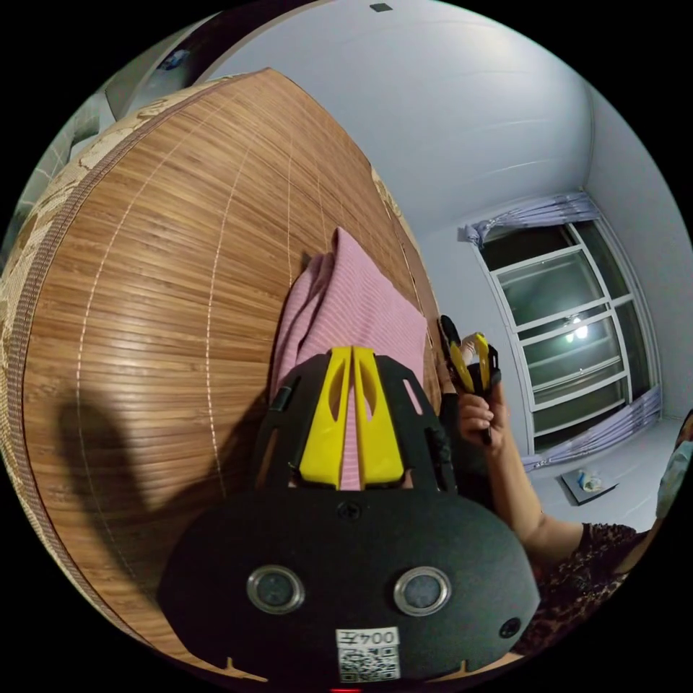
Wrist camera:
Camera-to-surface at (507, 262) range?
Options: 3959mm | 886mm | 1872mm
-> 1872mm
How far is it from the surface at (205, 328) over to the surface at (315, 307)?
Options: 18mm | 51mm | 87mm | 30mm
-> 87mm
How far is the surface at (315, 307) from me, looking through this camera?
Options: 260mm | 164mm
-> 164mm
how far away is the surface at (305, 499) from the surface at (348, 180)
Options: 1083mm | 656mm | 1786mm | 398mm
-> 656mm
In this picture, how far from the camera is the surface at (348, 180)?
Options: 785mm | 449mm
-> 449mm
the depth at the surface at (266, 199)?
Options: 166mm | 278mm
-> 166mm
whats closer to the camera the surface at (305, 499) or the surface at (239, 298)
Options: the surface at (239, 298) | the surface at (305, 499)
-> the surface at (305, 499)
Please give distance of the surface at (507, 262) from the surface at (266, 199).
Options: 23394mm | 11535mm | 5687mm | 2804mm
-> 2804mm
